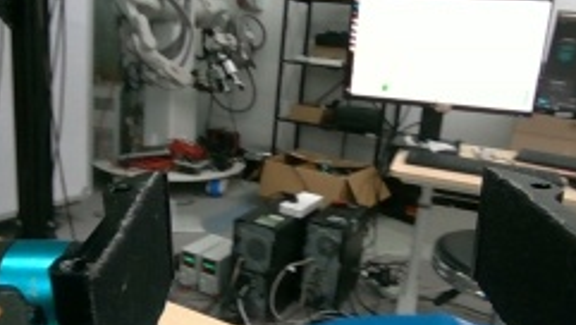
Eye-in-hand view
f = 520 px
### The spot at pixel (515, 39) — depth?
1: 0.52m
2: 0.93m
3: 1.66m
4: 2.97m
3

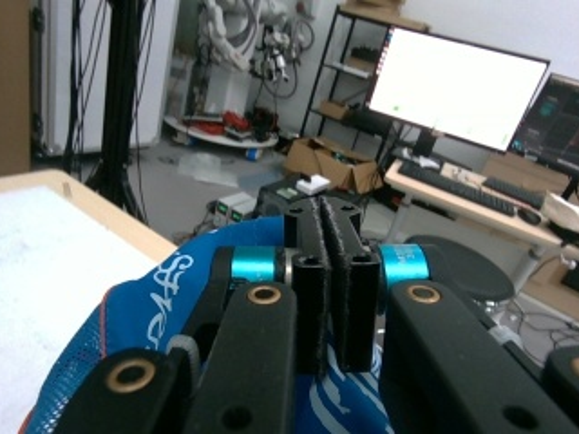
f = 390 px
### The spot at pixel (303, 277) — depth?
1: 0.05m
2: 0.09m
2

